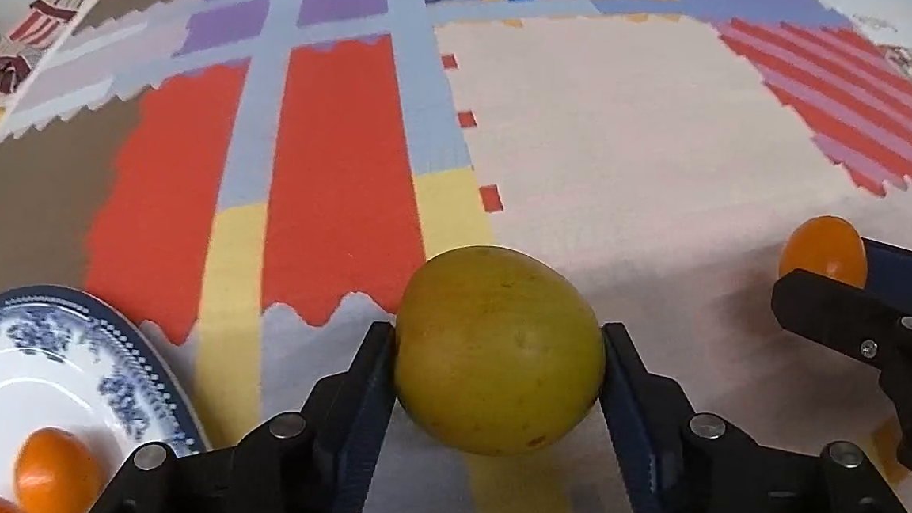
(1) To put the large yellow-green fruit near 499,345 where the blue-and-white plate near 121,406 is, should it go right or left in the photo?
Solution: left
(2) Does the large yellow-green fruit near 499,345 come in narrower than 3 cm?
Solution: nope
